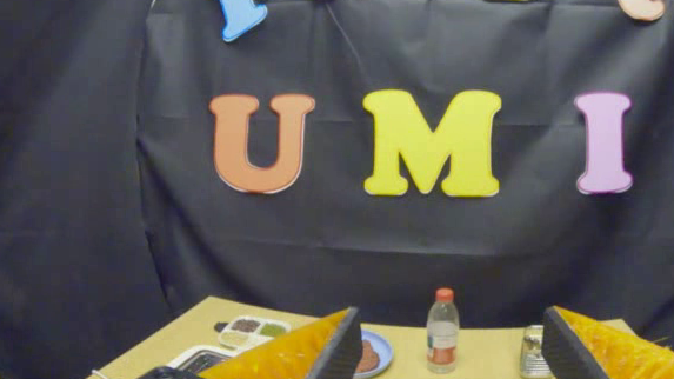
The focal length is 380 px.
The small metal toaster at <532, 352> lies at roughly 60.7 centimeters from the camera.
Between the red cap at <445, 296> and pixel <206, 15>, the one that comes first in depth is the red cap at <445, 296>.
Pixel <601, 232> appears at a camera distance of 83.6 centimeters.
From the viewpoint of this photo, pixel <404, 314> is 101.9 centimeters away.
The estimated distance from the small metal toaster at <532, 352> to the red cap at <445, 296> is 22.8 centimeters.
